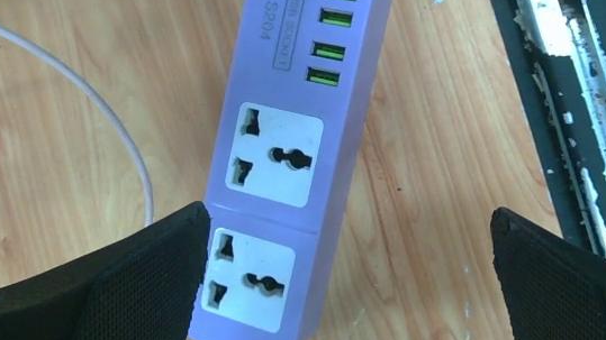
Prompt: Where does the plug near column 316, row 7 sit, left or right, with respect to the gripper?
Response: left

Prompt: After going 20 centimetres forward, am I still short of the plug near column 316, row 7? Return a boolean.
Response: false

